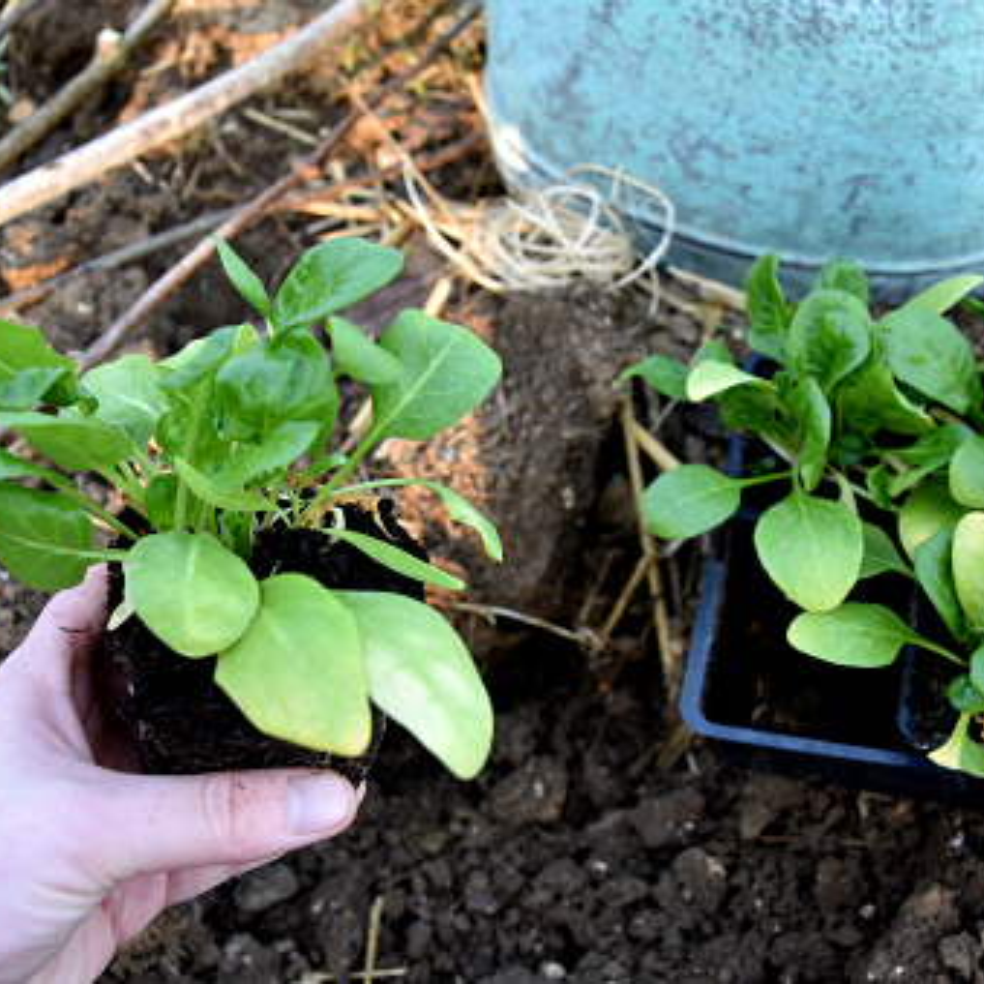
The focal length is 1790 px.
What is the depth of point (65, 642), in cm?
48.5
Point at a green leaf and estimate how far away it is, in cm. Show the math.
Location: (425, 677)
Edges: (364, 593), (483, 764)
Size in the image = √((483 - 364)² + (764 - 593)²) = 208 px
Physical size ≈ 4.8 cm
Distance from the camera = focal length · physical size / size in the image = 1790 · 4.8 / 208 = 41.3 cm
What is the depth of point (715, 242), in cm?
66.8
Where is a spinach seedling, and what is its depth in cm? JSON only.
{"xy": [233, 489], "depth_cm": 41.9}
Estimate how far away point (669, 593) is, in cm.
65.4
